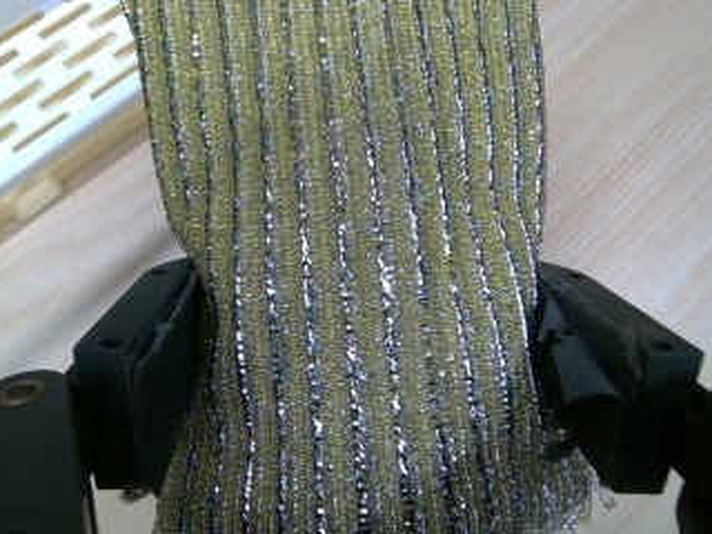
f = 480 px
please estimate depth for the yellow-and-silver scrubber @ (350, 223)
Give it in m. 0.082 m
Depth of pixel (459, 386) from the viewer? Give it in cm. 7.8 cm
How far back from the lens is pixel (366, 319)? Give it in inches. 3.1 in
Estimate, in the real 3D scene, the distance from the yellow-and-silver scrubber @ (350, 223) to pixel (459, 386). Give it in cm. 3.2 cm
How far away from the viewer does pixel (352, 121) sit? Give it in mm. 83 mm
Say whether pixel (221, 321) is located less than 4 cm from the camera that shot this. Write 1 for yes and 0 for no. 0
